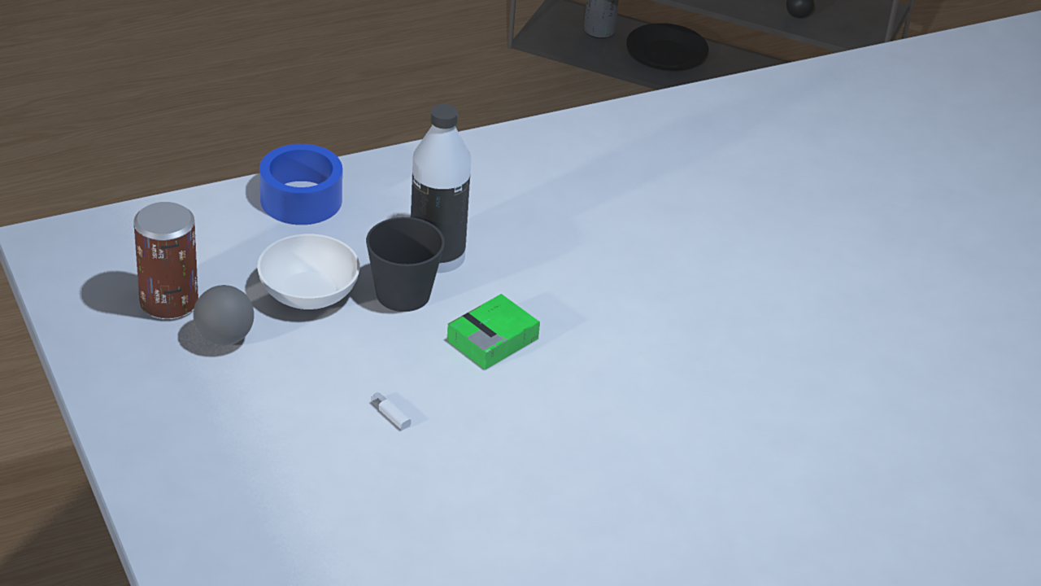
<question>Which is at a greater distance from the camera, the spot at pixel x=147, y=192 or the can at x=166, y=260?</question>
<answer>the spot at pixel x=147, y=192</answer>
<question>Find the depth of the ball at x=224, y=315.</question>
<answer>2.17 m</answer>
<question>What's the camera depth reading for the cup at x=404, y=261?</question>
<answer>2.31 m</answer>
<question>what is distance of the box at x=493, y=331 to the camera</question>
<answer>2.22 m</answer>
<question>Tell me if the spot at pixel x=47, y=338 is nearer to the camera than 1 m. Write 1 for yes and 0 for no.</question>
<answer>0</answer>
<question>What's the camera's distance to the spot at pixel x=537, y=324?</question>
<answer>2.24 m</answer>
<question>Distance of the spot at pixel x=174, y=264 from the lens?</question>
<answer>2.19 m</answer>
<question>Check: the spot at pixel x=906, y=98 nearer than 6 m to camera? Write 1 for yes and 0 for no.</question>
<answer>1</answer>
